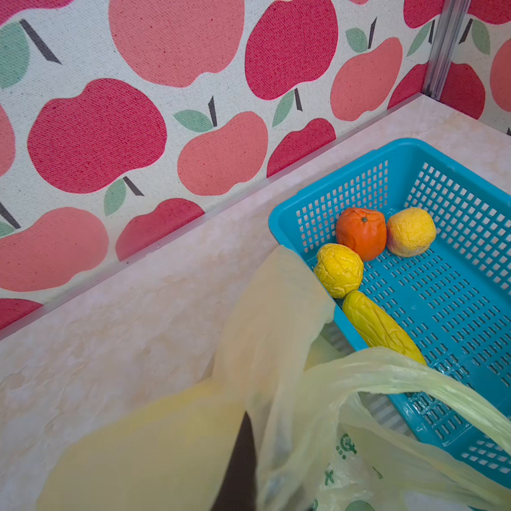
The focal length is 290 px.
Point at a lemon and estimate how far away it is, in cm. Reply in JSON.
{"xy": [340, 267], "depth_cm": 37.4}
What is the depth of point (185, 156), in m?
0.500
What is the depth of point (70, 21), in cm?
33.0
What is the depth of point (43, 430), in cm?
38.9
